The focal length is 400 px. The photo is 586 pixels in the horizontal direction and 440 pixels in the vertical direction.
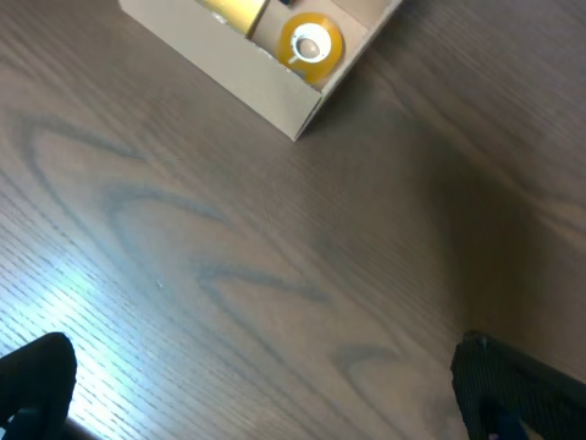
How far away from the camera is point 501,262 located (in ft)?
1.22

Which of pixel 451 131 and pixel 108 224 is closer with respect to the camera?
pixel 108 224

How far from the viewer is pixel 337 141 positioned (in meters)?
0.36

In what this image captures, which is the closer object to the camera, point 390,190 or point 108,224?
point 108,224

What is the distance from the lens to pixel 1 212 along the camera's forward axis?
299 mm

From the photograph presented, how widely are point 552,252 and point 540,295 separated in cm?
4.1

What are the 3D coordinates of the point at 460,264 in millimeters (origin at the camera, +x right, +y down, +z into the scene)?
(148, 40, 366)

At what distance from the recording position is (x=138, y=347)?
310 millimetres

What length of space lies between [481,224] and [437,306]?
0.09m

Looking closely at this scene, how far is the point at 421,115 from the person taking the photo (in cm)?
37.3

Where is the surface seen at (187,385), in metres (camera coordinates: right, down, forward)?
(-0.086, 0.134, 0.314)

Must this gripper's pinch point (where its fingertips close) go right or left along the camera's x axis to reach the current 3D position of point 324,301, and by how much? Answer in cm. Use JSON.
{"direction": "right", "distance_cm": 3.4}

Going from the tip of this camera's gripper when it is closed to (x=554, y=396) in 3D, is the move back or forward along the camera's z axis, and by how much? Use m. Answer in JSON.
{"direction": "back", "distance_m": 0.026}

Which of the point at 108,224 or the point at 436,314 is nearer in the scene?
the point at 108,224

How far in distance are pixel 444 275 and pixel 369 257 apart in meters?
0.07

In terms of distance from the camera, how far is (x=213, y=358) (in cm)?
32.0

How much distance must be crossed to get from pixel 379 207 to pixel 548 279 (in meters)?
0.17

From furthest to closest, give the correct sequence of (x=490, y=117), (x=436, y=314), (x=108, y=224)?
1. (x=490, y=117)
2. (x=436, y=314)
3. (x=108, y=224)

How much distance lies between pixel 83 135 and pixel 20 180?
6.3 cm

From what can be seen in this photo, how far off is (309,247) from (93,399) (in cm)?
21.3

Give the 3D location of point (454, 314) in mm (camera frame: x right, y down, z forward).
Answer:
(141, 83, 360)

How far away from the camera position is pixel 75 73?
32.0cm

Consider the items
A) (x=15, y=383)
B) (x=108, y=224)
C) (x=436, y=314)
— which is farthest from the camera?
(x=436, y=314)

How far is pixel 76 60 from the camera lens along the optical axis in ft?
1.05

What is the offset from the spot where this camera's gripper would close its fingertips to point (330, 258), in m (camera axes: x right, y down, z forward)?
(0.040, -0.001, 0.251)

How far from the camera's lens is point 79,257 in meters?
0.31

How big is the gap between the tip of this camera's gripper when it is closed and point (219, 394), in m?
0.25
